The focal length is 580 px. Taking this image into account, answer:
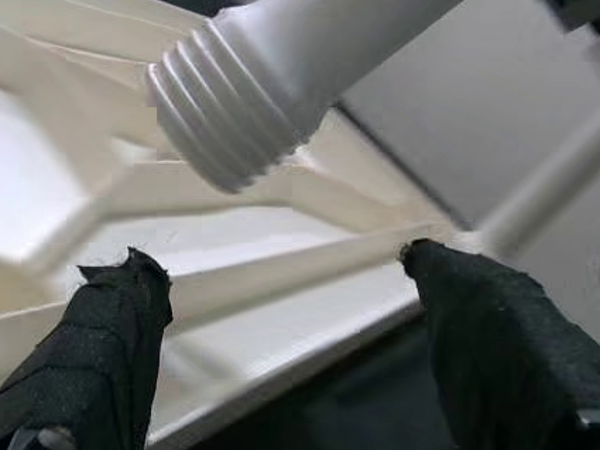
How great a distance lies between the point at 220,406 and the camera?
0.21 m

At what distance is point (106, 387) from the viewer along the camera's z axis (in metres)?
0.07

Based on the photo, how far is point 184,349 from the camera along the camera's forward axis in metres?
0.22

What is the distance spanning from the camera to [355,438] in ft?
0.87

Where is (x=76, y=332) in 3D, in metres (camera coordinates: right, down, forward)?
(-0.029, 0.014, 0.072)

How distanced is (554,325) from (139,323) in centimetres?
5.5

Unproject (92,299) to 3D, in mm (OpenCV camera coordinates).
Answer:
(-30, 11, 81)

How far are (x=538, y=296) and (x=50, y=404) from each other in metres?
0.06

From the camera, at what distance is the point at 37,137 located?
0.26 m

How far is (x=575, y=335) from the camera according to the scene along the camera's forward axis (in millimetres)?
74

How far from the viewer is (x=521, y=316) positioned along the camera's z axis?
76mm

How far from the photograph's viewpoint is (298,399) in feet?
0.84

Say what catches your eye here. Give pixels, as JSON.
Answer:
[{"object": "loose table leg", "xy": [249, 114]}]
